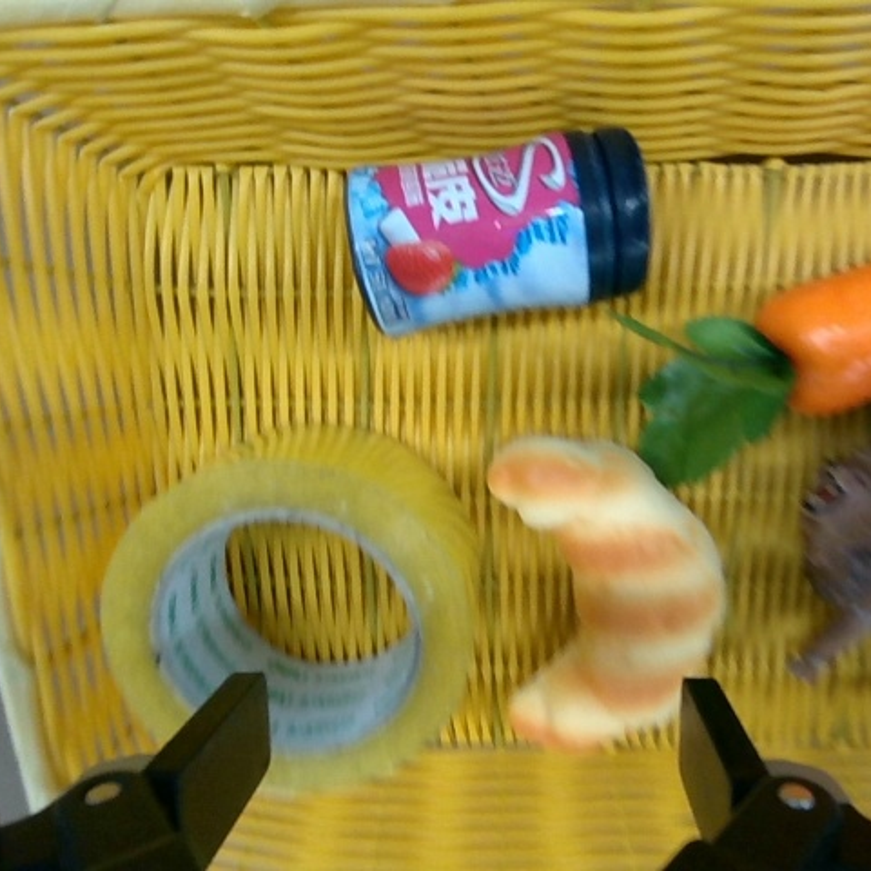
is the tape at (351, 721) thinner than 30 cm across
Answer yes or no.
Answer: yes
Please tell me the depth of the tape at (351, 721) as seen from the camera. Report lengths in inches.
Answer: approximately 8.9 in
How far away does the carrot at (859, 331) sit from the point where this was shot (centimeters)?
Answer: approximately 19.6 cm
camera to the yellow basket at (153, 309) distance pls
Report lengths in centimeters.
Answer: approximately 23.0 cm
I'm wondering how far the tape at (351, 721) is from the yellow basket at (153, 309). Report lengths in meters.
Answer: approximately 0.150 m
